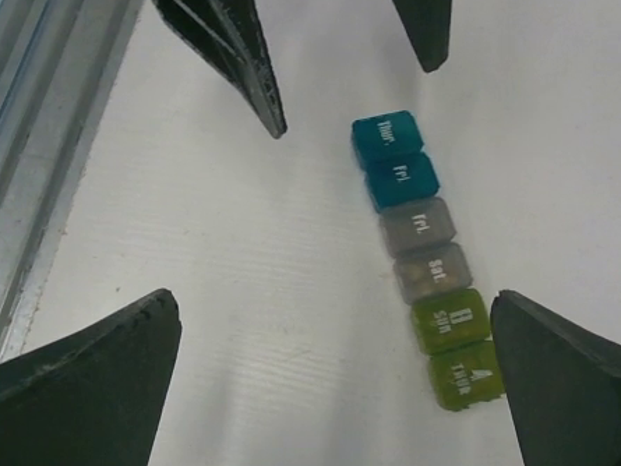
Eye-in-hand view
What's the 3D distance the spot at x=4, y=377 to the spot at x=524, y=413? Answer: 4.2 in.
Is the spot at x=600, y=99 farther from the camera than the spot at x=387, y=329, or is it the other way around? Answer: The spot at x=600, y=99.
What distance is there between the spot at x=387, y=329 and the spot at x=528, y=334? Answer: 7.5 in.
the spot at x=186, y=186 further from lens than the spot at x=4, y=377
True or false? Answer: True.
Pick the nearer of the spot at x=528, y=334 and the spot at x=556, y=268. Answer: The spot at x=528, y=334.
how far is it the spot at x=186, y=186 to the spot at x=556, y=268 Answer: 9.1 in.
